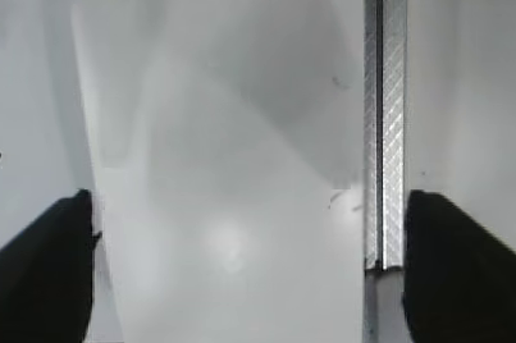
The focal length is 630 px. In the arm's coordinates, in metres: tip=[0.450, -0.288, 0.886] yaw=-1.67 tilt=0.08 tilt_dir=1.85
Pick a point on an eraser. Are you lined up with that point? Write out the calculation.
Eraser: at (228, 168)
Where the gripper would land: (249, 182)
Error right in the picture ≈ -0.004 m
Error up in the picture ≈ 0.004 m
Picture right, in the arm's axes = (cos(yaw), sin(yaw)) = (cos(-1.67), sin(-1.67)) = (-0.099, -0.995)
Picture up, in the arm's axes = (-sin(yaw), cos(yaw)) = (0.995, -0.099)
Move = error right × picture right + error up × picture up = -0.004 × (-0.099, -0.995) + 0.004 × (0.995, -0.099) = (0.004, 0.004) m
Target = tip + move = (0.450, -0.288) + (0.004, 0.004) = (0.454, -0.284) m
Distance to move = √(0.004² + 0.004²) = 0.006 m
Lined up (within 0.02 m)? 0.006 < 0.02, so yes
